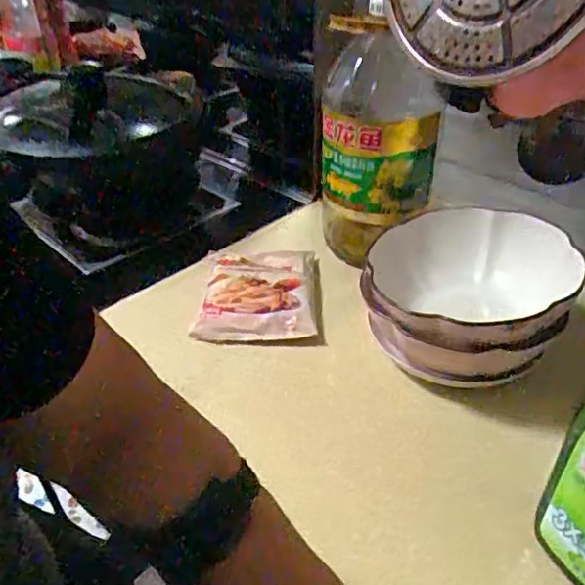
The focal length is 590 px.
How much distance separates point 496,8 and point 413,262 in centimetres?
28.1

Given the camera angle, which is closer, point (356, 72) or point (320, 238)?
point (356, 72)

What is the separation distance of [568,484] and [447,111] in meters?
0.504

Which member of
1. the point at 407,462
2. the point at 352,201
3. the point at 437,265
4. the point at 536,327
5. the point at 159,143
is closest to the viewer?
the point at 536,327

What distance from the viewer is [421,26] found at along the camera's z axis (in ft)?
1.983

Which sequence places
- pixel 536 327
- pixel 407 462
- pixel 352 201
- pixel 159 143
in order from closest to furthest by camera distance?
1. pixel 536 327
2. pixel 407 462
3. pixel 352 201
4. pixel 159 143

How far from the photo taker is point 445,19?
568 millimetres

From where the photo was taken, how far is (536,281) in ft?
2.118

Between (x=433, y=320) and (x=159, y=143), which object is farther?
(x=159, y=143)

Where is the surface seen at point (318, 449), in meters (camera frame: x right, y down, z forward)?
(0.029, 0.175, 0.652)

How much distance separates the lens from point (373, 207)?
0.770 metres

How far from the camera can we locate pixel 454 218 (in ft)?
2.185

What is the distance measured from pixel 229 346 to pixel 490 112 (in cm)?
43.5

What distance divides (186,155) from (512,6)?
595mm

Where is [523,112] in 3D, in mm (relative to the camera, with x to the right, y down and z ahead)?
(276, -214, 701)

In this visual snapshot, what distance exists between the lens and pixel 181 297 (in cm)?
74.2

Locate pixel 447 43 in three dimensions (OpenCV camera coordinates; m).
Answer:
(0.156, -0.250, 0.590)

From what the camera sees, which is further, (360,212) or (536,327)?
(360,212)

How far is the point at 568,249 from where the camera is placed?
62.2 cm

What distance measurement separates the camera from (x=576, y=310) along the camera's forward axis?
76.6 cm

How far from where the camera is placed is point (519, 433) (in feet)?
1.948

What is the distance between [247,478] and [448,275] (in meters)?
0.394

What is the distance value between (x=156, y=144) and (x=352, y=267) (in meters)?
0.378
